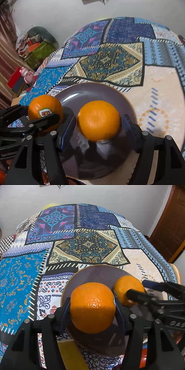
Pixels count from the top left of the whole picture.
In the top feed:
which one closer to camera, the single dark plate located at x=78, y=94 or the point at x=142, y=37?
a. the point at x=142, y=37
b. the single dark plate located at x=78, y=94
b
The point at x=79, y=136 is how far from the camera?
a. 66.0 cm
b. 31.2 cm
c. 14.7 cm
c
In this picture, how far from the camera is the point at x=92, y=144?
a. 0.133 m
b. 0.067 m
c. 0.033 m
a
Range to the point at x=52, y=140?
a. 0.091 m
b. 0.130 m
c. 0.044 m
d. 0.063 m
d
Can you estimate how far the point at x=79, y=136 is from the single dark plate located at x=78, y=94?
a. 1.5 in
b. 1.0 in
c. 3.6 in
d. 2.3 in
c
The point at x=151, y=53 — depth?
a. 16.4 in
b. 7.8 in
b
